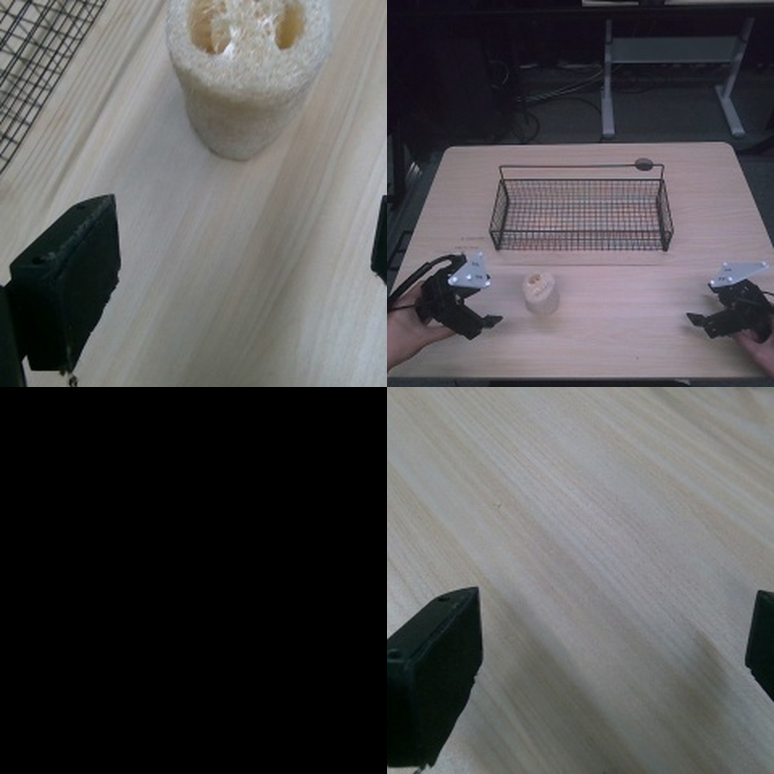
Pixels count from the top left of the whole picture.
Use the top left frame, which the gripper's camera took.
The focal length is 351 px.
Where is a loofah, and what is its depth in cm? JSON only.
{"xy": [245, 65], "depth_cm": 12.7}
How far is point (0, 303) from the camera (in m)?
0.06
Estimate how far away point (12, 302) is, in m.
0.07
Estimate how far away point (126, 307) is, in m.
0.19
